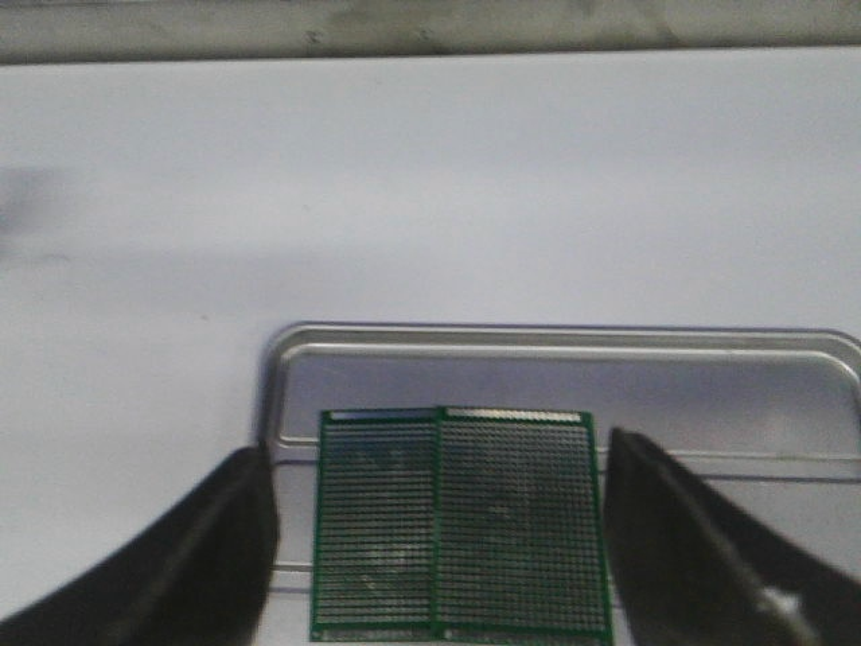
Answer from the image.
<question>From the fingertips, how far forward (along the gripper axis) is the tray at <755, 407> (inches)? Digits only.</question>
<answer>4.9</answer>
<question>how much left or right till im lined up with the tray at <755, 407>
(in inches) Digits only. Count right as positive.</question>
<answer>4.7</answer>
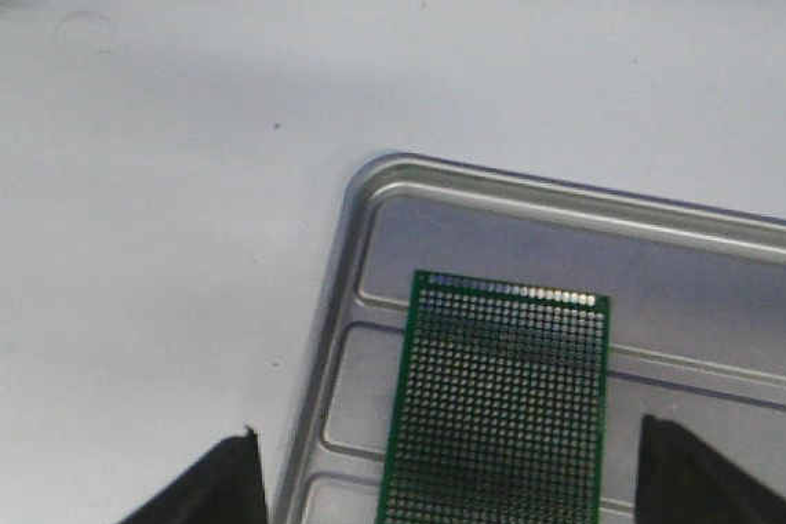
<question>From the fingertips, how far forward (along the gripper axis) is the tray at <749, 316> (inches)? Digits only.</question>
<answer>3.7</answer>
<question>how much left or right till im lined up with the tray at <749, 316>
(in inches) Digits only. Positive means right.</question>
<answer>3.6</answer>
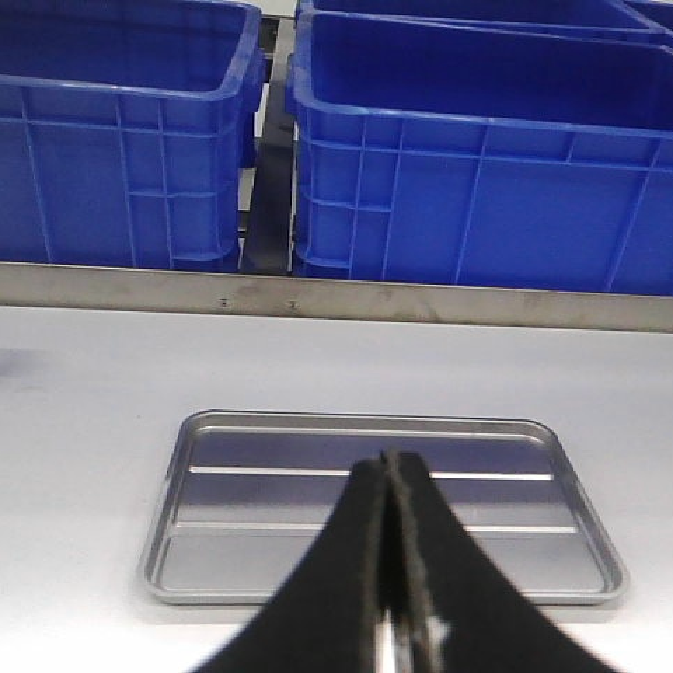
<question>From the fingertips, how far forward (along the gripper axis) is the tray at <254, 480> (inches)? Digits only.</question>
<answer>9.4</answer>
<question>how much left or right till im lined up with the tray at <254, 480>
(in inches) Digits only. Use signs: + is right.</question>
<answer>-2.9</answer>
